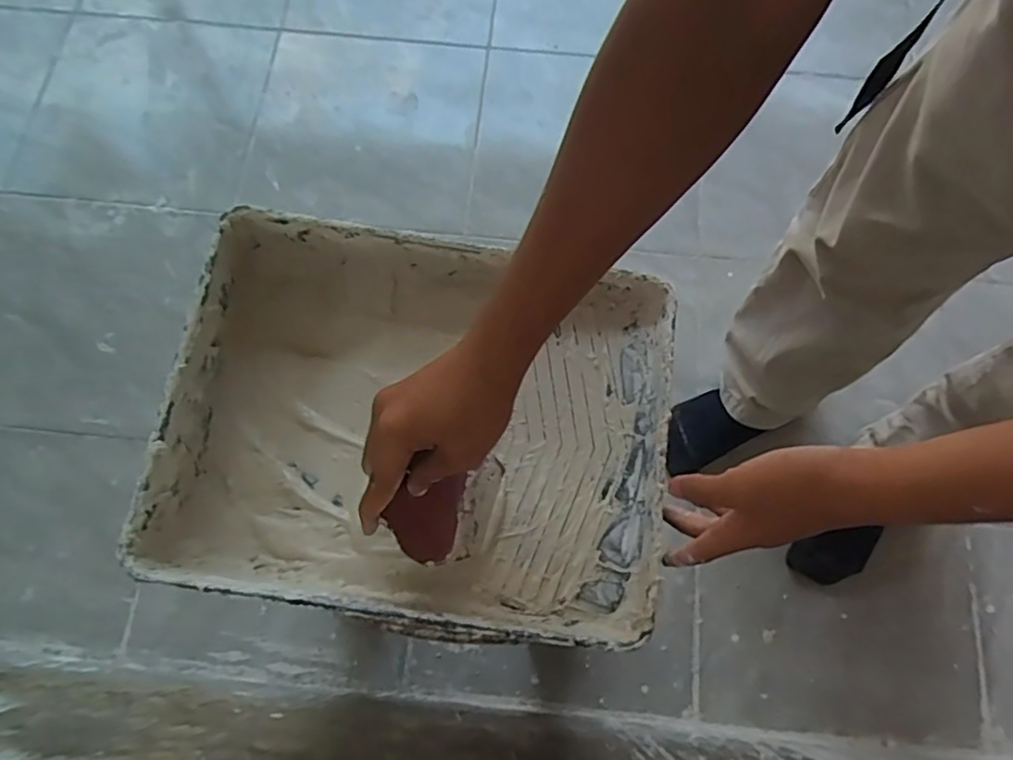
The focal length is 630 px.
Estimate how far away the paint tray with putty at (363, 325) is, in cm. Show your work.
Edge pixels: (167, 383), (666, 477)
True span ≈ 37.9 cm
Span in pixels = √((666 - 167)² + (477 - 383)²) = 508 px
Distance = focal length × true span / span in pixels = 630 × 37.9 / 508 = 47.0 cm
